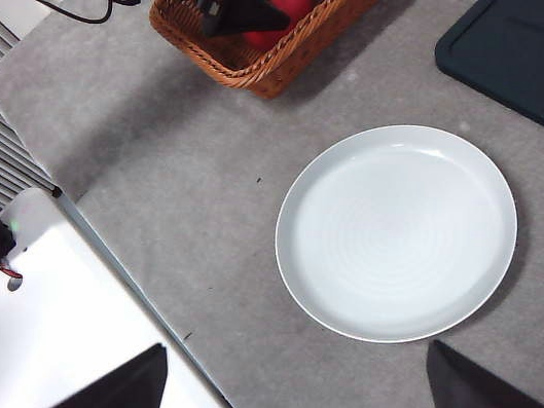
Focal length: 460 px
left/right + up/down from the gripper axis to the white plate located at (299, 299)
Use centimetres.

Move 0.2 cm to the right and 10.0 cm down.

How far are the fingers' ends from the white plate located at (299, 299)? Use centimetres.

It's 24.1 cm.

